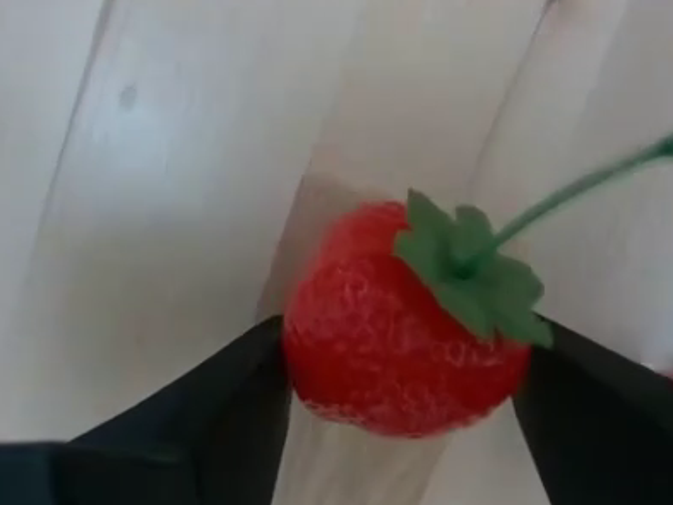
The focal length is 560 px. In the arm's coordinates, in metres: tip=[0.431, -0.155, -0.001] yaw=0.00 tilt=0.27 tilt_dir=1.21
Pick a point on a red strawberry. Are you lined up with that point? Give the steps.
Red strawberry: at (394, 341)
Going straight down, the gripper lands at: (396, 334)
Offset right in the image ≈ -0.006 m
Offset up in the image ≈ 0.007 m
Image right, in the arm's axes = (cos(yaw), sin(yaw)) = (cos(0.00), sin(0.00)) = (1.000, 0.000)
Image up, in the arm's axes = (-sin(yaw), cos(yaw)) = (0.000, 1.000)
Move = offset right × image right + offset up × image up = -0.006 × (1.000, 0.000) + 0.007 × (0.000, 1.000) = (-0.006, 0.007) m
Goal = tip + move = (0.431, -0.155) + (-0.006, 0.007) = (0.425, -0.148) m
Length of the move = √((-0.006)² + 0.007²) = 0.009 m
Lined up (within 0.02 m)? 0.009 < 0.02, so yes
